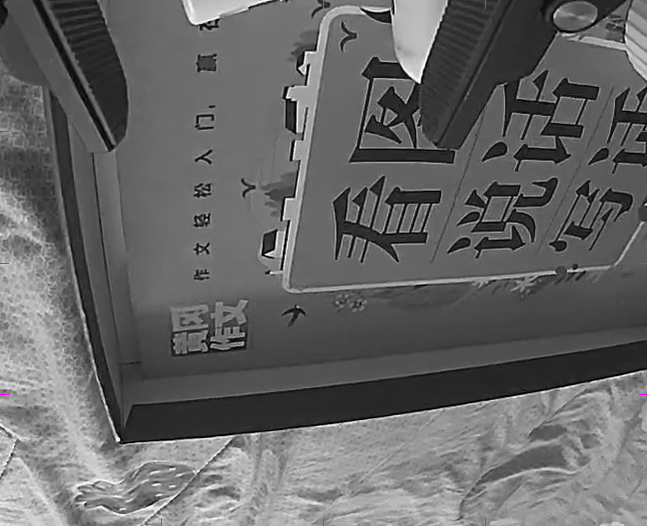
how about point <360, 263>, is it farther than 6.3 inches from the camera yes
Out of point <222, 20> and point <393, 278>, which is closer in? point <222, 20>
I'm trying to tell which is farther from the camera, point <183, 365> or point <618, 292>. point <618, 292>
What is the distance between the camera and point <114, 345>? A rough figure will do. 9 inches
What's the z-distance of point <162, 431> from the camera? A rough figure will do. 9 inches
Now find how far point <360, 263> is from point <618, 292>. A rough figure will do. 6 inches
